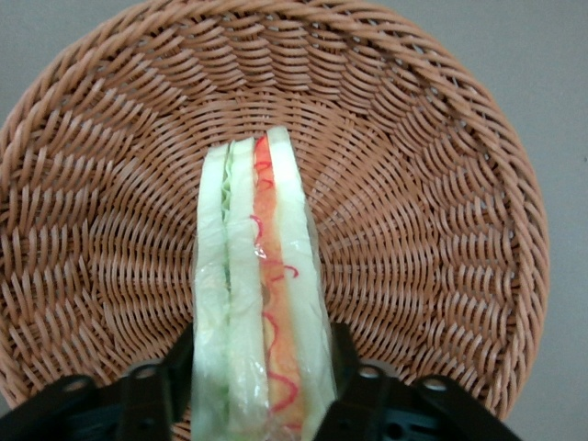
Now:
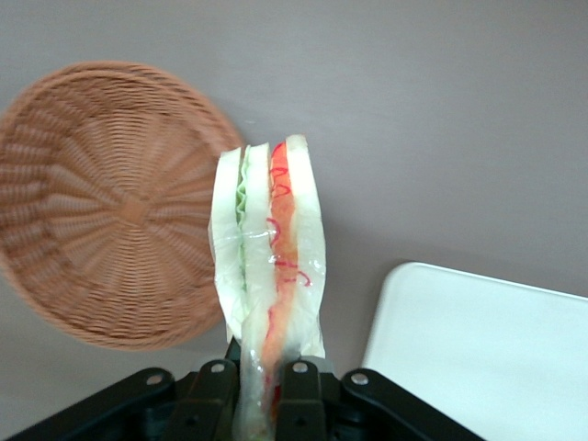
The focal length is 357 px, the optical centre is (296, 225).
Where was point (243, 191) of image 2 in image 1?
moved
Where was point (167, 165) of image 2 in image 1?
[341, 205]
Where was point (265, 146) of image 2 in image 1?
moved
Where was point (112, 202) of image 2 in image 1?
hidden
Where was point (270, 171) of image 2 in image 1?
moved
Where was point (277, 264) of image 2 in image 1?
moved
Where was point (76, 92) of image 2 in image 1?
[227, 39]
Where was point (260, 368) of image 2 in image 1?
moved
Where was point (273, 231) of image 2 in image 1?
moved
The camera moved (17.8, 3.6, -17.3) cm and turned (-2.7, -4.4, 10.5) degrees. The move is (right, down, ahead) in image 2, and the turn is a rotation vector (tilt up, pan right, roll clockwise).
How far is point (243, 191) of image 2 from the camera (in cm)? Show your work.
Same point in image 1: it moved, so can't triangulate
Depth ≈ 18.0 cm
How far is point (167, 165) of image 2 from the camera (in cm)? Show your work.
Same point in image 1: (341, 205)
Lens distortion: small
Corrected for the turn = (341, 205) rotated by (2.7, 4.4, -10.5) degrees = (363, 177)
Parallax in x = 363 - 167 = 196 px
Pixels from centre = 363 - 296 = 67 px
Depth = (focal length * move right - pixels from centre * move ahead) / parallax = (357 * 17.8 - 67 * (-17.3)) / 196 = (6354.6 - (-1159.1)) / 196 = 7513.7 / 196 = 38.3 cm
